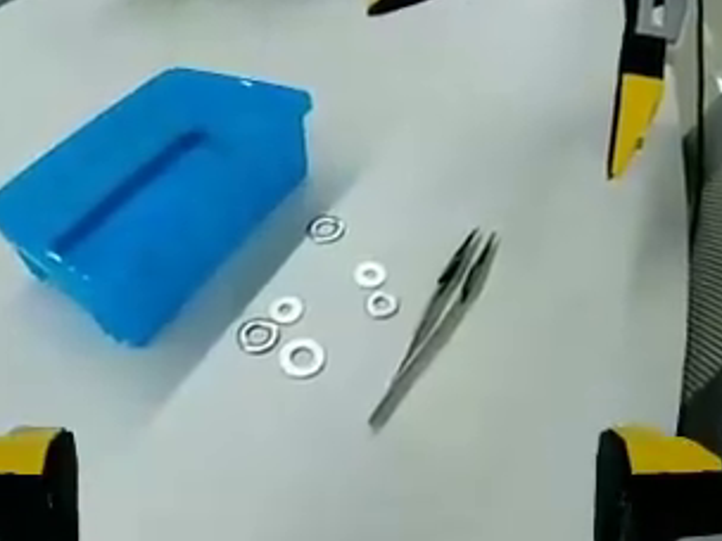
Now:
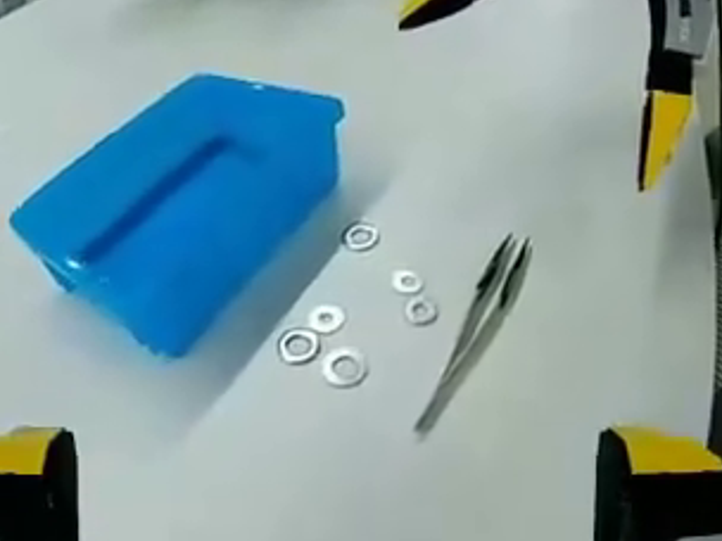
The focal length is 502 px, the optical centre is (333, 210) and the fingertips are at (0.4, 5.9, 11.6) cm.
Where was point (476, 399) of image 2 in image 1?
[436, 394]
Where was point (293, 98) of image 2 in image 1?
[262, 90]
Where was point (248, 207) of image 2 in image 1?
[217, 199]
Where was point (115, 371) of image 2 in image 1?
[83, 361]
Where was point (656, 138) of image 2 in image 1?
[626, 123]
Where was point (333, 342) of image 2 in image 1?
[292, 333]
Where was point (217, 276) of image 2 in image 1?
[184, 267]
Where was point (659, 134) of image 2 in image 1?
[628, 118]
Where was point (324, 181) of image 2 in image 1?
[292, 174]
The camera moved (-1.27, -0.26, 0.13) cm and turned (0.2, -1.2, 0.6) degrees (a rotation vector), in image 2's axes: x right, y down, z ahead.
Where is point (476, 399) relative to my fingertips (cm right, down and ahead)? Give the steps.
Same point in image 1: (436, 394)
Lens distortion: too large to triangulate
Estimated depth ≈ 19.5 cm
Right of the camera ≈ 6.0 cm
Down from the camera ≈ 8.0 cm
Offset = (right, down, depth) - fingertips = (6.0, 8.0, 19.5) - (0.4, 5.9, 11.6) = (5.6, 2.1, 7.9) cm
Would the fingertips close on that exact spot? no
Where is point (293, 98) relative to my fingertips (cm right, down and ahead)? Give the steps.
Same point in image 1: (262, 90)
Lens distortion: small
With the camera's turn undone = (262, 90) rotated by (-0.2, 1.2, -0.6) degrees = (272, 93)
Parallax in x = 272 - 293 = -21 px
Pixels from centre = 272 - 333 = -61 px
Depth = (focal length × move right - pixels from centre × move ahead) / parallax = (502 × (-1.27) - (-61) × 0.13) / (-21) = (-637.54 - (-7.93)) / (-21) = -629.61 / (-21) = 30.0 cm
Right of the camera = (x - centre x) × depth / focal length = (293 - 333) × 30.0 / 502 = -2.4 cm
Down from the camera = (y - centre y) × depth / focal length = (98 - 210) × 30.0 / 502 = -6.7 cm
Offset = (right, down, depth) - fingertips = (-2.4, -6.7, 30.0) - (0.4, 5.9, 11.6) = (-2.8, -12.6, 18.4) cm
Would the fingertips close on that exact spot? no
